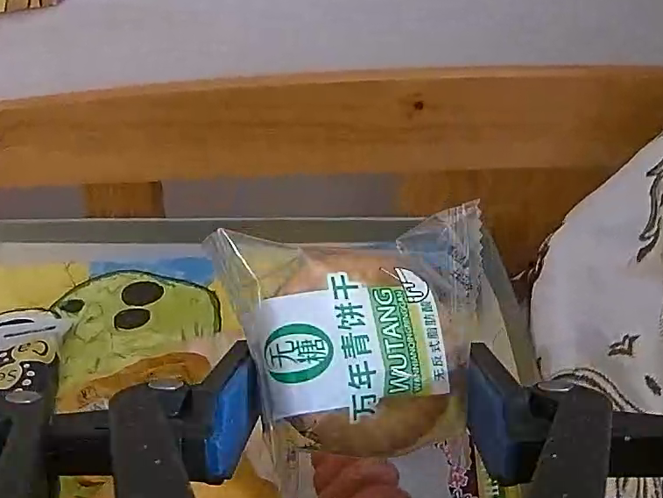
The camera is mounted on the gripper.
(1) What's the minimum gripper opening that fits around the green label at pixel (298, 350)? Tell me briefly.
Solution: The green label at pixel (298, 350): about 1.3 cm.
